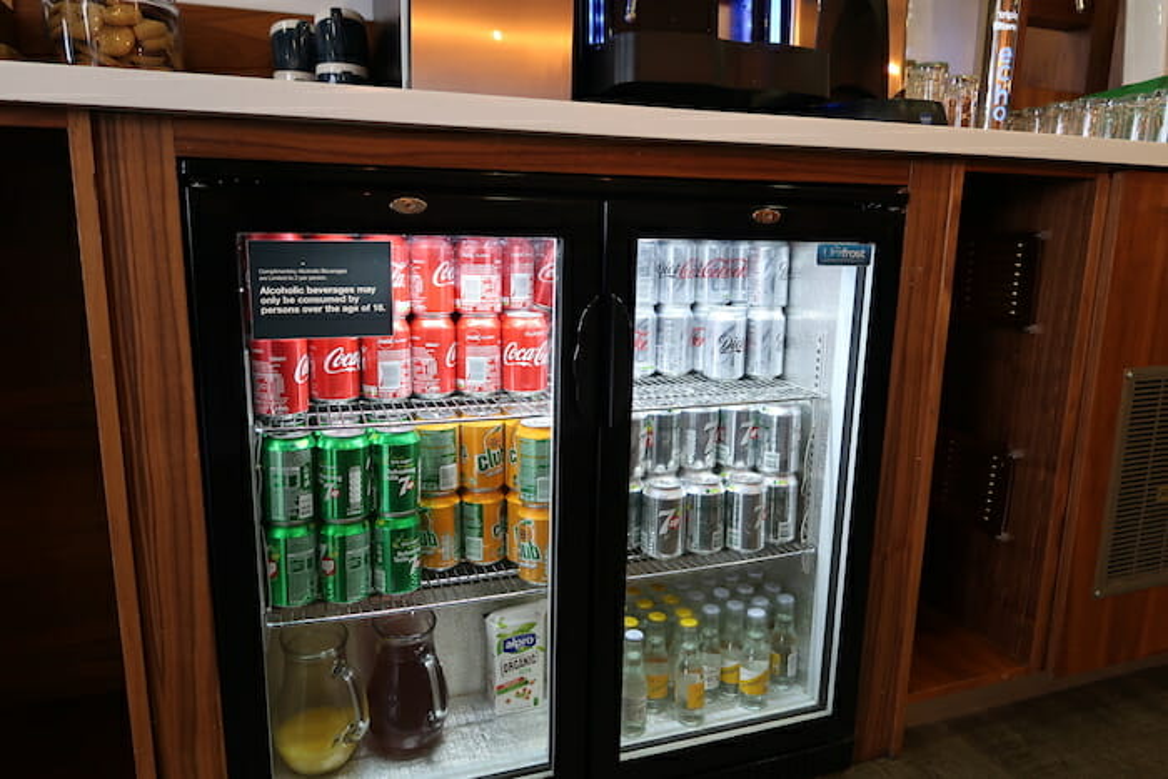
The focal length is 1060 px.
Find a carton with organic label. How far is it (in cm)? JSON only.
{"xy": [516, 656], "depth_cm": 162.9}
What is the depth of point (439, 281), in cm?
146.3
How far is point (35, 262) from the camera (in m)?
1.597
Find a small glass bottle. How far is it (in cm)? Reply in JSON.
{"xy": [633, 686], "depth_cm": 159.2}
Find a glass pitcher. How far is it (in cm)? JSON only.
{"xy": [406, 686], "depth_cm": 156.1}
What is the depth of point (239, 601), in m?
1.291
